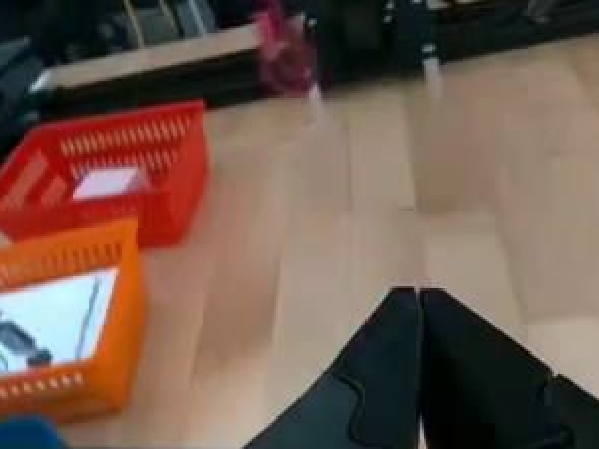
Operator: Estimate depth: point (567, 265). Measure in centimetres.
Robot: about 36.9 cm
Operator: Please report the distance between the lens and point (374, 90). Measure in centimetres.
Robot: about 57.5 cm
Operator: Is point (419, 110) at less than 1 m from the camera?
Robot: yes
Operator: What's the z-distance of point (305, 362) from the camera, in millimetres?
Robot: about 368 mm
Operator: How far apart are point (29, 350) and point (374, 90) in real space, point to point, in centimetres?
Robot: about 34.8 cm
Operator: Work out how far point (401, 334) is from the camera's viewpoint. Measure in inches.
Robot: about 3.4 in
